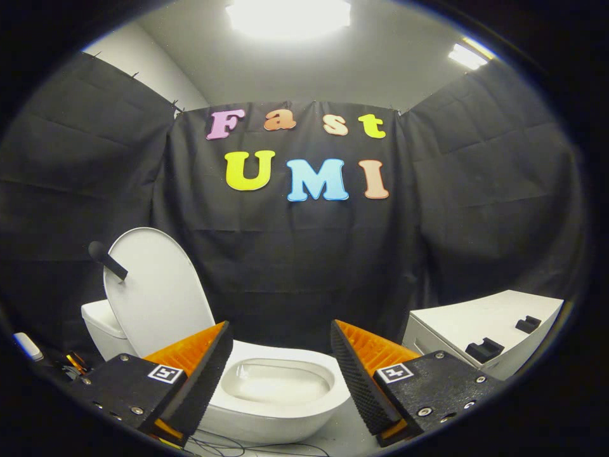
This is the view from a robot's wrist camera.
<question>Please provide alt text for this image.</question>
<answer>A fisheye view of a gripper facing a white toilet, with colorful letters on a black curtain behind it.</answer>
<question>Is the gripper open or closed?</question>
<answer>It is open.</answer>
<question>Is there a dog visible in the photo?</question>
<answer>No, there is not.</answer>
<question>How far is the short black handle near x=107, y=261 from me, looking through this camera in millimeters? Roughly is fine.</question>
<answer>263</answer>
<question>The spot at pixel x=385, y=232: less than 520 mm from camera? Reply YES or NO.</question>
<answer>NO.</answer>
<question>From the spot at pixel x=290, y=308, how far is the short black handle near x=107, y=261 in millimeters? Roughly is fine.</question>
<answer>1071</answer>
